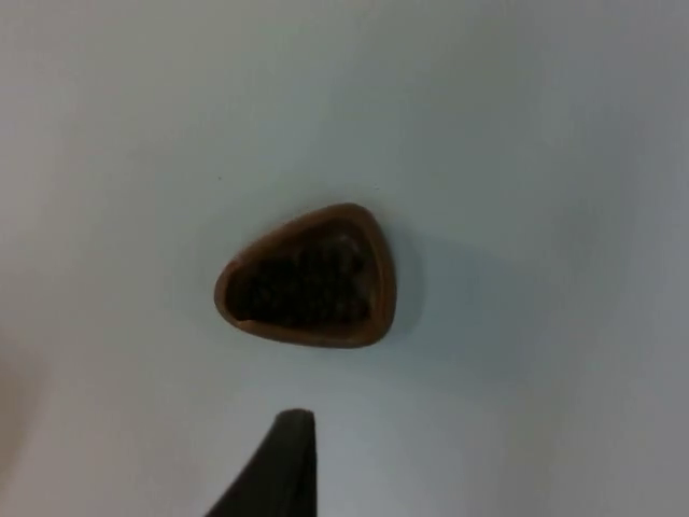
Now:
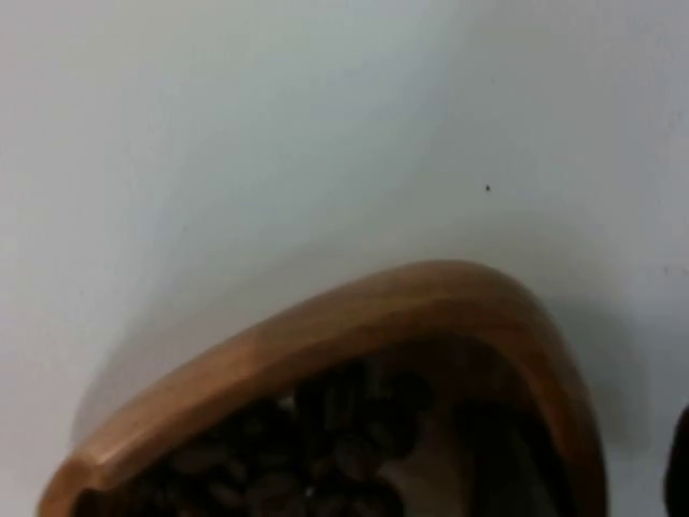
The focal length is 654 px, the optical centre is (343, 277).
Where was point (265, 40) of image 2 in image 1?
[308, 138]
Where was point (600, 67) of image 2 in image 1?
[415, 146]
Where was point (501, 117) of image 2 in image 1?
[384, 161]
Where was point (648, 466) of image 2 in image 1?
[440, 280]
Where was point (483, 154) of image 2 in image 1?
[379, 173]
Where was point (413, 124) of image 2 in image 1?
[356, 163]
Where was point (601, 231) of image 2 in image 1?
[418, 197]
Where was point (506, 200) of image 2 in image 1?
[387, 187]
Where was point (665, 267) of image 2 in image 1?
[441, 209]
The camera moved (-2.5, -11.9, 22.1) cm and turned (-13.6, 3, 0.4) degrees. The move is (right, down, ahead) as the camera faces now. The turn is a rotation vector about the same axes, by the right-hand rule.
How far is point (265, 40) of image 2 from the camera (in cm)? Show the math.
In image 1: (308, 138)
Lens distortion: small
With the camera's turn undone = (308, 138) rotated by (13.6, -3, -0.4) degrees = (267, -37)
Disparity in y = -37 − 40 = -77 px
Pixels from centre = -37 − 277 = -314 px
Depth = (focal length × move down − pixels from centre × move ahead) ÷ disparity = (654 × (-11.9) − (-314) × 22.1) ÷ (-77) = (-7782.6 − (-6939.4)) ÷ (-77) = -843.2 ÷ (-77) = 11.0 cm
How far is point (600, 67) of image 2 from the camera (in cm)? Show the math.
In image 1: (415, 146)
Lens distortion: small
With the camera's turn undone = (415, 146) rotated by (13.6, -3, -0.4) degrees = (383, -26)
Disparity in x = 383 − 600 = -217 px
Pixels from centre = 383 − 343 = 40 px
Depth = (focal length × move right − pixels from centre × move ahead) ÷ disparity = (654 × (-2.5) − 40 × 22.1) ÷ (-217) = (-1635 − 884) ÷ (-217) = -2519 ÷ (-217) = 11.6 cm
